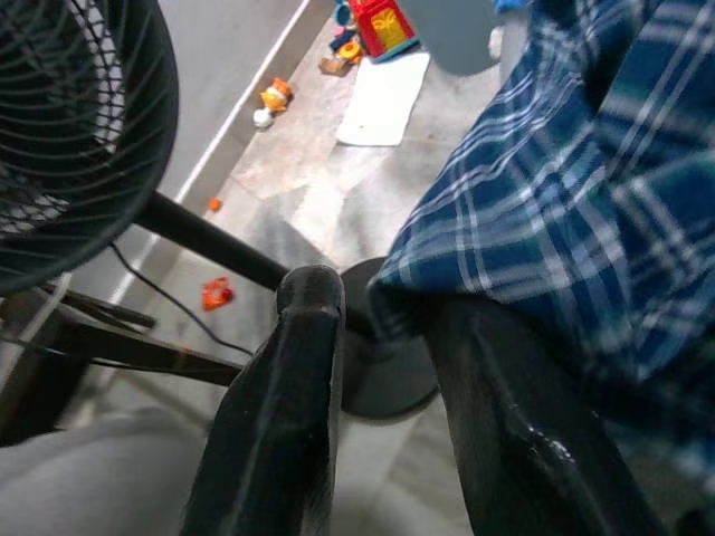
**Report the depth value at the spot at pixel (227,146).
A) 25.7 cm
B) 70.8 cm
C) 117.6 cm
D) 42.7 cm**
C) 117.6 cm

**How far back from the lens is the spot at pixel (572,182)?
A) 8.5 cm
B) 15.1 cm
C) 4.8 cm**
A) 8.5 cm

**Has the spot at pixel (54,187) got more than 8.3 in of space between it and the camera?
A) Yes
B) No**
A) Yes

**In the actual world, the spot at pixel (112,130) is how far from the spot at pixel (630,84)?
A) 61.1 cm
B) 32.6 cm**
B) 32.6 cm

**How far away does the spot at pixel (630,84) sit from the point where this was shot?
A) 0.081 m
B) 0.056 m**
A) 0.081 m

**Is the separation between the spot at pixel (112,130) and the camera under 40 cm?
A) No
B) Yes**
B) Yes

